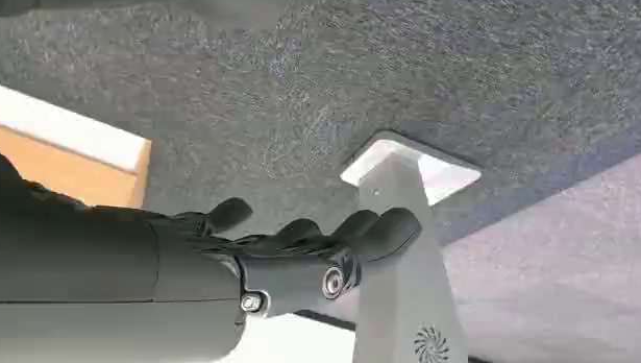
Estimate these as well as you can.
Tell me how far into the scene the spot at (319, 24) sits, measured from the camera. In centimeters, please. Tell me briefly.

Roughly 82.1 centimetres.

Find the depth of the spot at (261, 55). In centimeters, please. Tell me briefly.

The camera is 91.4 centimetres from the spot at (261, 55).

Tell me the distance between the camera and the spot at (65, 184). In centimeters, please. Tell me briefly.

113.8 centimetres from the camera.

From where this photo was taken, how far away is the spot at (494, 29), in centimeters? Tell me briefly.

It's about 77.3 centimetres away.

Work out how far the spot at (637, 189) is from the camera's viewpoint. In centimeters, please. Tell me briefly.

Estimated at 107.2 centimetres.

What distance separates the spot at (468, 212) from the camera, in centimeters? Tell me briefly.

Looks like 128.3 centimetres.

